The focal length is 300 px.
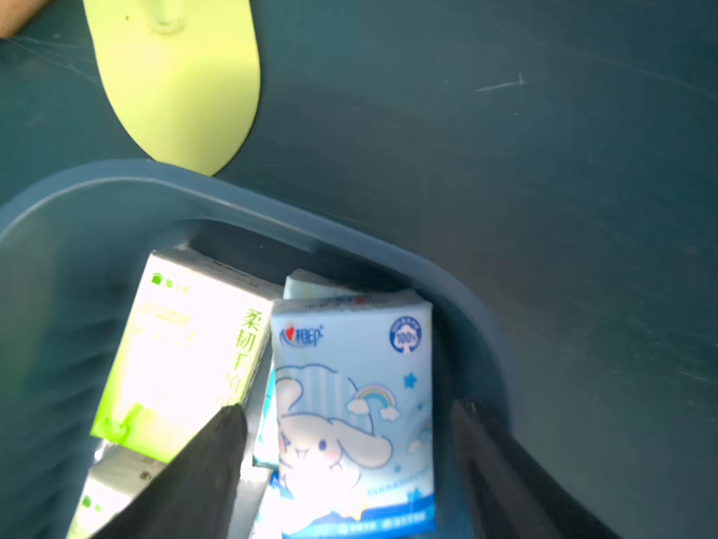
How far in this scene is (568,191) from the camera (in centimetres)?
15.7

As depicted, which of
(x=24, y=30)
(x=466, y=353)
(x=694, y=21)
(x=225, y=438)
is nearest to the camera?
(x=225, y=438)

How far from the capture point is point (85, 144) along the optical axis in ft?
0.439

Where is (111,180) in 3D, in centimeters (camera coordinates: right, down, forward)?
(-7.0, -2.3, 8.0)

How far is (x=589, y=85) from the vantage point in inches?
6.08

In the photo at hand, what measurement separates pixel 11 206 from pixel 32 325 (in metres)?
0.038

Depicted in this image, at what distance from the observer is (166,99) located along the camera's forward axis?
132 mm

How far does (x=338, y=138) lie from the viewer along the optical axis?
0.473 feet

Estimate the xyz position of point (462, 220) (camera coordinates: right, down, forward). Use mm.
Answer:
(51, -23, 153)

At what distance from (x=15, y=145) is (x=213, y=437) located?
0.542 feet

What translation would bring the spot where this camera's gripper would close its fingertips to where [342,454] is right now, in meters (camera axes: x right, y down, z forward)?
(-0.001, 0.009, 0.003)

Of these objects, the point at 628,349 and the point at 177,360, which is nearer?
the point at 177,360

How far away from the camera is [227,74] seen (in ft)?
0.432

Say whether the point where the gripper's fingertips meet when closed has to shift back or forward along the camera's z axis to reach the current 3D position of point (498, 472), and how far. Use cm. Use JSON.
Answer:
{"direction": "back", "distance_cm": 2.2}

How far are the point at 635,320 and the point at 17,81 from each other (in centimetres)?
32.3

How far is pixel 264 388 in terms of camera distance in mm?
135

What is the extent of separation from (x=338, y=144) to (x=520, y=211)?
0.096m

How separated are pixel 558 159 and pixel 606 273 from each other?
0.196 feet

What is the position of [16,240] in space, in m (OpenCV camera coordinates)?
(-0.094, -0.007, 0.077)

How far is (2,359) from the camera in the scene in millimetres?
84

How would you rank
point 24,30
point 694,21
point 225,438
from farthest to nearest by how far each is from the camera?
point 694,21 → point 24,30 → point 225,438

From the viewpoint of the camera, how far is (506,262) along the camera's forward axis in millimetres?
156

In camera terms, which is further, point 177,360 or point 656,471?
point 656,471

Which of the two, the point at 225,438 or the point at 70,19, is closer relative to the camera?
the point at 225,438

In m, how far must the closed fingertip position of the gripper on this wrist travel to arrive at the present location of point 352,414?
0.004

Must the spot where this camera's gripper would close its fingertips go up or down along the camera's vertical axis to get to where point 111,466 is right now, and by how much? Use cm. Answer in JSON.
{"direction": "down", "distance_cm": 3.0}

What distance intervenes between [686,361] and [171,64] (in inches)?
11.41
